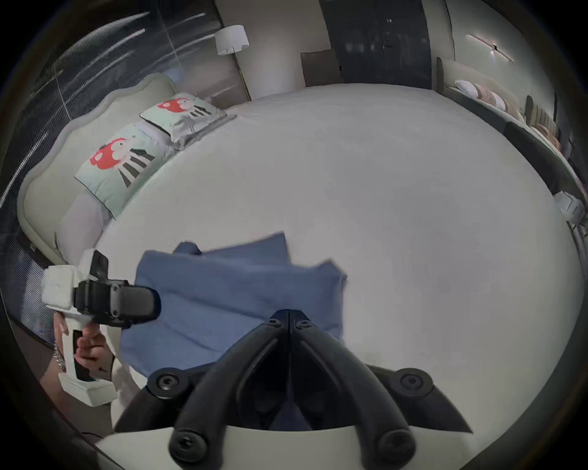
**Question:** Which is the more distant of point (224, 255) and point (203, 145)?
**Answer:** point (203, 145)

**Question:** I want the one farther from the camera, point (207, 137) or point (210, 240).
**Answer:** point (207, 137)

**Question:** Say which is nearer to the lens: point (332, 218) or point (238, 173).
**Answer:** point (332, 218)

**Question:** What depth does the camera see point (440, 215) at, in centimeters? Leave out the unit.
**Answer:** 15.4

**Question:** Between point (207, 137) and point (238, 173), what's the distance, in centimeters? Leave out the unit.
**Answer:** 49.3

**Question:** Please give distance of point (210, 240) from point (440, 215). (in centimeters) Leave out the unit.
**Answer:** 28.9

